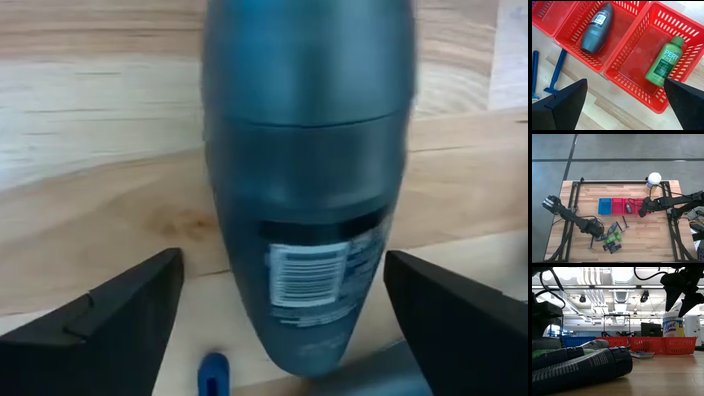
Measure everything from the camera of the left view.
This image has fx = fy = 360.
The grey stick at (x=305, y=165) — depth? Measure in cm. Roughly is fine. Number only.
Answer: 7
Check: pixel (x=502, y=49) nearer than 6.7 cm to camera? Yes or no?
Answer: no
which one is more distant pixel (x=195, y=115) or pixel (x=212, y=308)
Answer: pixel (x=212, y=308)
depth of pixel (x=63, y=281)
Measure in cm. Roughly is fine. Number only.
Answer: 10
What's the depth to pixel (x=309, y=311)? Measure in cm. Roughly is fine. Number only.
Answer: 9
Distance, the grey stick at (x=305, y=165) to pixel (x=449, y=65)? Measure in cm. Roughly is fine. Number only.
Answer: 6
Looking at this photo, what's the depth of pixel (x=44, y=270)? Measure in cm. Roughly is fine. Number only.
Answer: 10
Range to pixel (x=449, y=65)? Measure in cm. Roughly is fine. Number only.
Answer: 10
